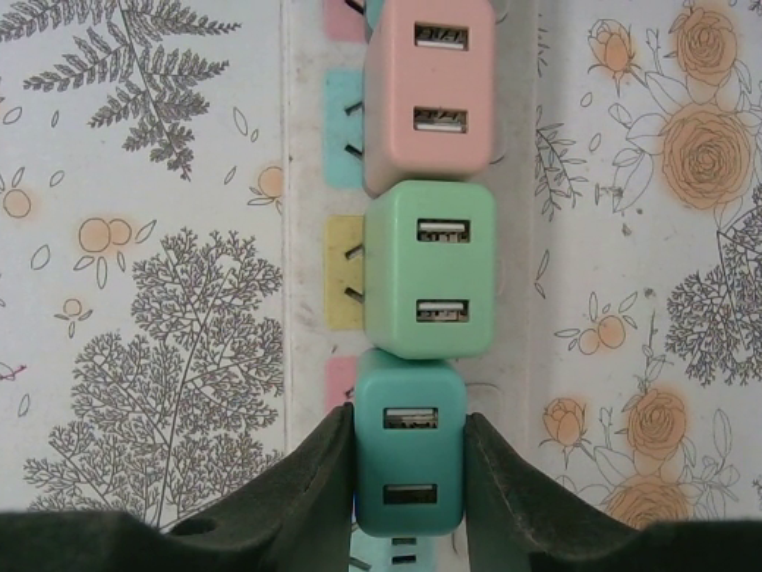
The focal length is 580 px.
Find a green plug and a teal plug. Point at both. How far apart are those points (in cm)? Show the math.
Green plug: pixel (428, 273), depth: about 12.8 cm
Teal plug: pixel (409, 453), depth: about 13.1 cm
Offset across the image: about 4.1 cm
Depth offset = 13.1 - 12.8 = 0.3 cm
Total distance = sqrt(offset across the image^2 + depth offset^2) = sqrt(4.1^2 + 0.3^2) = 4.1 cm
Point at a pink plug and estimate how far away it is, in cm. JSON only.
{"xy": [428, 79], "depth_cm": 12.6}
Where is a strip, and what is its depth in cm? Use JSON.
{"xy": [309, 220], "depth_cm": 16.9}
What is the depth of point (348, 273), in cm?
17.2
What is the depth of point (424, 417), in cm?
13.2
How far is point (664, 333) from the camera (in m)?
0.227
